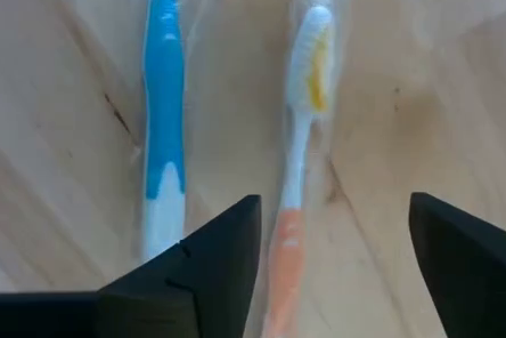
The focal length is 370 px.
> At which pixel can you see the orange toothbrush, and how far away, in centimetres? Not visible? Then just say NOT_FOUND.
<292, 194>, 13.2cm
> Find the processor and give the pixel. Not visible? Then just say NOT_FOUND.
NOT_FOUND
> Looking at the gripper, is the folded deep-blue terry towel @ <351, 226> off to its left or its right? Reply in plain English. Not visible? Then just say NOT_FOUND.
NOT_FOUND
